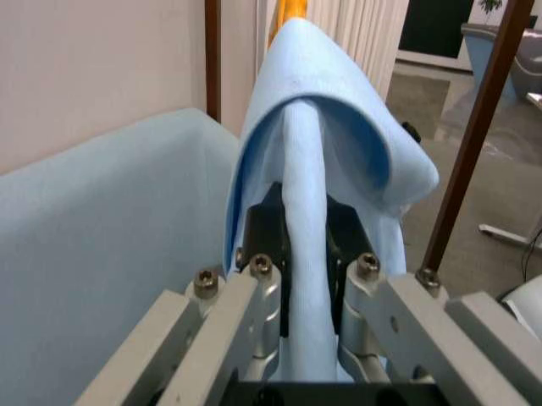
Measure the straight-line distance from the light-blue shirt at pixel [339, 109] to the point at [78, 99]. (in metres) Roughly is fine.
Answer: 0.58 metres
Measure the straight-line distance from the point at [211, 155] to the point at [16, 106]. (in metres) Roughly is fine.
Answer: 0.41 metres
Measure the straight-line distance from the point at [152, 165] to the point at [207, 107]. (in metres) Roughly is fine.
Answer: 0.29 metres
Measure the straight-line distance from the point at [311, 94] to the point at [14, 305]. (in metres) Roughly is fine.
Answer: 0.52 metres
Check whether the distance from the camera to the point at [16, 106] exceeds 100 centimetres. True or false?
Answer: false
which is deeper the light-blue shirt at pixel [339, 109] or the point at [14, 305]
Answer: the point at [14, 305]
